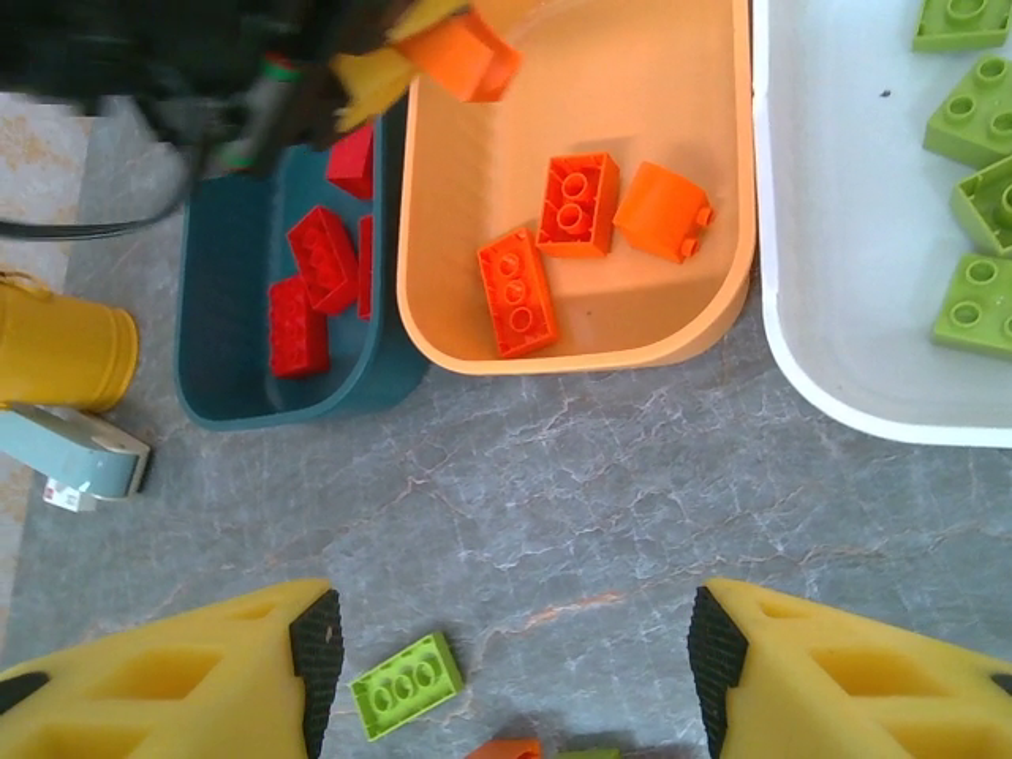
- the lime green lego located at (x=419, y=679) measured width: 3 cm
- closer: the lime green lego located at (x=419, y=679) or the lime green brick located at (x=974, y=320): The lime green brick
